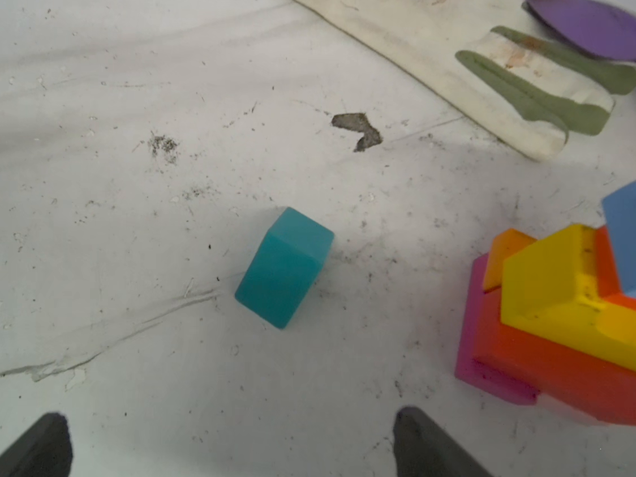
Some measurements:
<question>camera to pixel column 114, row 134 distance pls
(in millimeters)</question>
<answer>209mm</answer>
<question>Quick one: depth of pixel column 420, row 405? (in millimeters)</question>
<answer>200mm</answer>
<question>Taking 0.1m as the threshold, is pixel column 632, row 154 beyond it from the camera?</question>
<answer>yes</answer>
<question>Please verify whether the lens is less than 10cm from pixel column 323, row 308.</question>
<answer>no</answer>
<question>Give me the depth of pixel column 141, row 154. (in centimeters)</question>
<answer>20.9cm</answer>
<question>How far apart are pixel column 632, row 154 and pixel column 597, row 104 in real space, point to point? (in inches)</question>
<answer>1.4in</answer>
